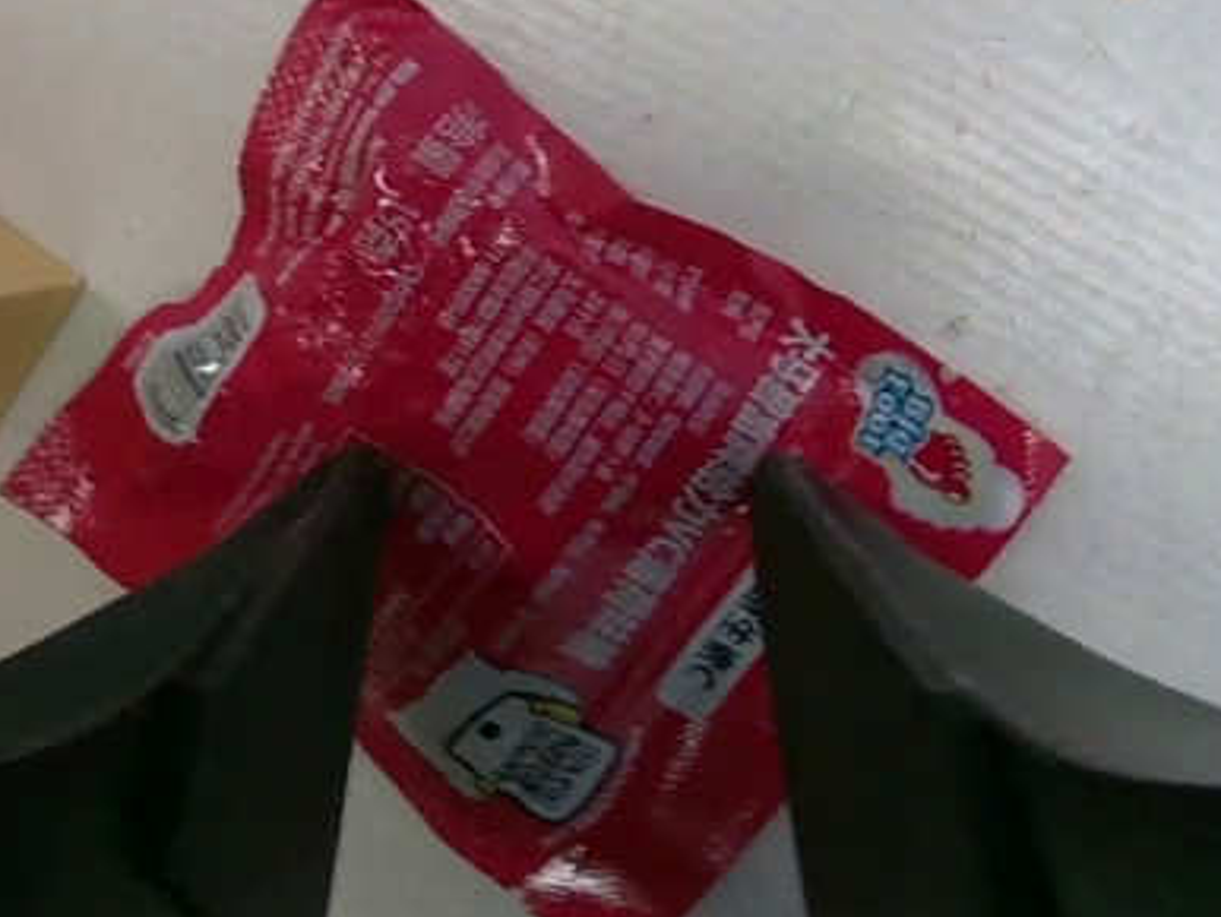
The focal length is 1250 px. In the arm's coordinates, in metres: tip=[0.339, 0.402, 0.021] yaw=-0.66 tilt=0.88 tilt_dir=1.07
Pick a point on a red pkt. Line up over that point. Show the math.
Red pkt: at (520, 349)
Going straight down, the gripper lands at: (564, 485)
Error right in the picture ≈ -0.004 m
Error up in the picture ≈ 0.016 m
Picture right, in the arm's axes = (cos(yaw), sin(yaw)) = (cos(-0.66), sin(-0.66)) = (0.790, -0.613)
Picture up, in the arm's axes = (-sin(yaw), cos(yaw)) = (0.613, 0.790)
Move = error right × picture right + error up × picture up = -0.004 × (0.790, -0.613) + 0.016 × (0.613, 0.790) = (0.007, 0.015) m
New position = tip + move = (0.339, 0.402) + (0.007, 0.015) = (0.346, 0.417) m
Distance to move = √(0.007² + 0.015²) = 0.017 m
Lined up to begin with (within 0.02 m)? 0.017 < 0.02, so yes
